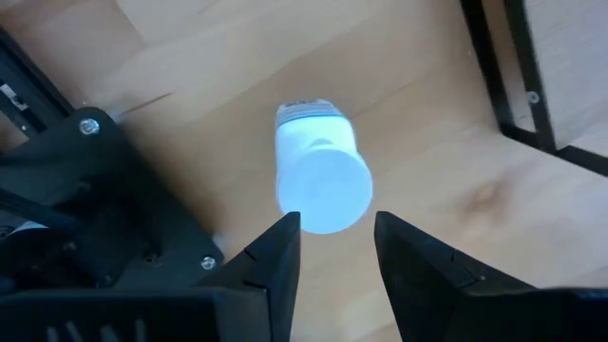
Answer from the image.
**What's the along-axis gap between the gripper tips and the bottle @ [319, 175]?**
It's 0.015m.

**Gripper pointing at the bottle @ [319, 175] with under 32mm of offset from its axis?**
Yep.

